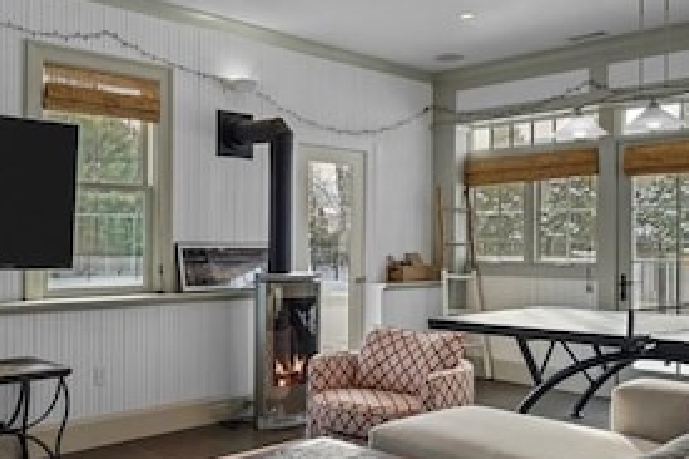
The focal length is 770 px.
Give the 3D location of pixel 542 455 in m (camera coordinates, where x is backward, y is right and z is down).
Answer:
(-2.68, 0.67, 0.77)

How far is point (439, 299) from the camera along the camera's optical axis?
6.83 metres

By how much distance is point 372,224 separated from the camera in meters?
6.36

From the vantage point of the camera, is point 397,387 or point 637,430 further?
point 397,387

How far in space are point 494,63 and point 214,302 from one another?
3.24 metres

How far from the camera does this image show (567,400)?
230 inches

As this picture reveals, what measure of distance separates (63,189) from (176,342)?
1278mm

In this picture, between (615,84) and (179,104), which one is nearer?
(179,104)

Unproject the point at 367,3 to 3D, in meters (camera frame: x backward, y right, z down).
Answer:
(-4.95, 0.13, -1.46)

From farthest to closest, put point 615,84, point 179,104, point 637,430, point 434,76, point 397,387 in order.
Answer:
point 434,76 → point 615,84 → point 179,104 → point 397,387 → point 637,430

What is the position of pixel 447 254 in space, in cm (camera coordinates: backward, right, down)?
(-693, 89, 22)

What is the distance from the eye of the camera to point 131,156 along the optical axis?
4.78 meters

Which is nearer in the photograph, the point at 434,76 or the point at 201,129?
the point at 201,129

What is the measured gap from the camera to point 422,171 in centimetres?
694

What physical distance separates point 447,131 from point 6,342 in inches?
169

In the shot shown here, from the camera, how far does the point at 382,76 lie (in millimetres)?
6525

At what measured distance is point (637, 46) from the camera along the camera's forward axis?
5.81 metres

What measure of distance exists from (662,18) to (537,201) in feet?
5.77

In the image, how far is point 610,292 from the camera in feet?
19.8

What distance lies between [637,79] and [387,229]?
2.23 m

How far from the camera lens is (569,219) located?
20.8ft

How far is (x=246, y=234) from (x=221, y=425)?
4.30ft

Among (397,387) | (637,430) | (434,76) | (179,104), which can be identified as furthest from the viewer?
(434,76)
